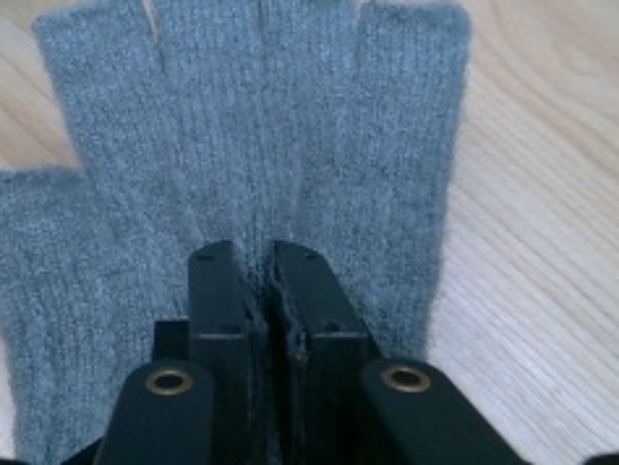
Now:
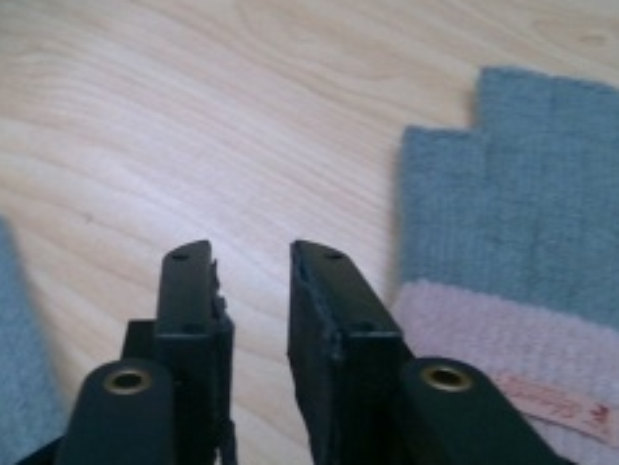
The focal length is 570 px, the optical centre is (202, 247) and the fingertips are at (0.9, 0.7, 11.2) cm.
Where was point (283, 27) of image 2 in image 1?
[553, 42]
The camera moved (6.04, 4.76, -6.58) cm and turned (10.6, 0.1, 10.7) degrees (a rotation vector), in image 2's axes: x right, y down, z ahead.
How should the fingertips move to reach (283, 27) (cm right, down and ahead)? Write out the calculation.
In image 1: (553, 42)
Lens distortion: small
Without the rotation = (553, 42) rotated by (-10.6, -0.1, -10.7) degrees = (500, 98)
Disparity in x = 500 - 283 = 217 px
Pixels from centre = 500 - 202 = 298 px
Depth = (focal length * move right - pixels from centre * move ahead) / disparity = (570 * 6.04 - 298 * (-6.58)) / 217 = (3442.8 - (-1960.84)) / 217 = 5403.64 / 217 = 24.9 cm
Right of the camera = (x - centre x) * depth / focal length = (283 - 202) * 24.9 / 570 = 3.5 cm
Down from the camera = (y - centre y) * depth / focal length = (27 - 247) * 24.9 / 570 = -9.6 cm
From the fingertips = (right, down, depth) - fingertips = (3.5, -9.6, 24.9) - (0.9, 0.7, 11.2) = (2.6, -10.3, 13.7) cm
Between the fingers? no
